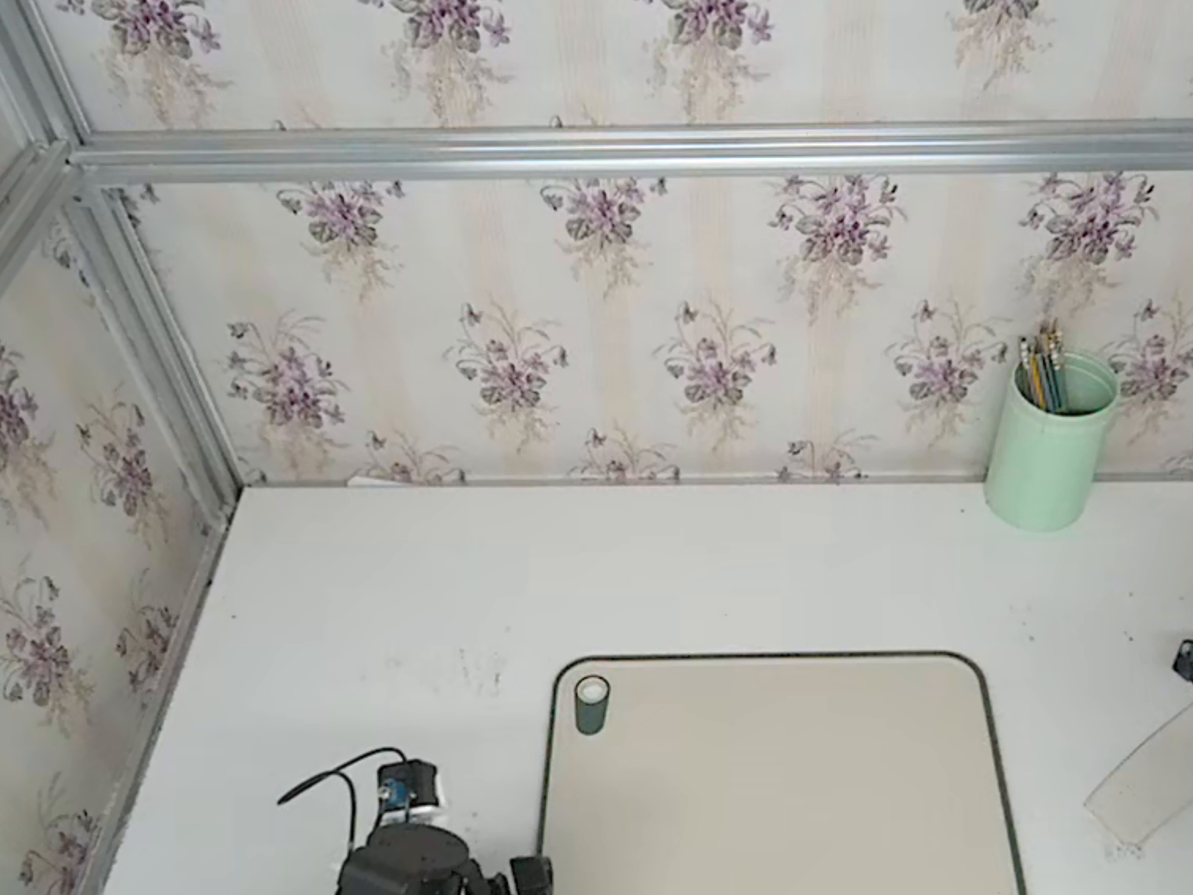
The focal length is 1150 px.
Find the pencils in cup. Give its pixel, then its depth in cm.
(1039, 373), 111.0 cm
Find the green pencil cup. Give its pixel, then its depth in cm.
(1042, 471), 114.4 cm
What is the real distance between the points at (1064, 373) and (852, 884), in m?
0.54
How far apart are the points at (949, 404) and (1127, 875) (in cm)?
51.2
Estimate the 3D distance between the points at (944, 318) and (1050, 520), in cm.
24.0
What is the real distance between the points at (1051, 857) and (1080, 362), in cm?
49.4
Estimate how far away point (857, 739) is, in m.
1.02
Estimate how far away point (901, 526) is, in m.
1.23
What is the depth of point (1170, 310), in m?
1.13
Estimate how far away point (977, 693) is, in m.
1.05
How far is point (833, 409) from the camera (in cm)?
120.6
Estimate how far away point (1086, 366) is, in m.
1.15
